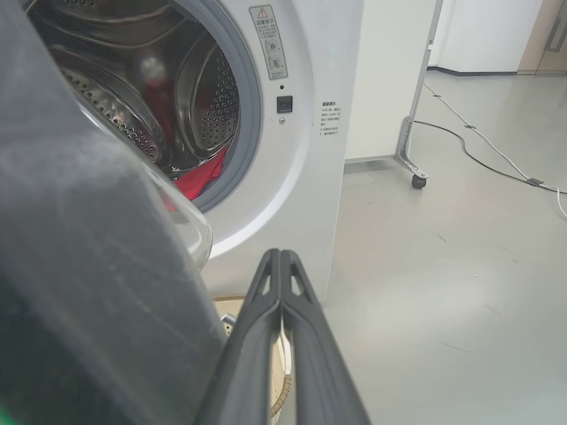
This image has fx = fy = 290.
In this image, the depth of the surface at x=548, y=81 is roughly 267.0 cm.
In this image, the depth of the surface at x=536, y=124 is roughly 168.7 cm.
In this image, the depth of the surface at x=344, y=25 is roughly 33.9 cm.
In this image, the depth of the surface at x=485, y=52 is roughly 252.9 cm.
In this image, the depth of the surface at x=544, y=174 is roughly 119.2 cm.
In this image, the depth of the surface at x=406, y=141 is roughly 116.0 cm.
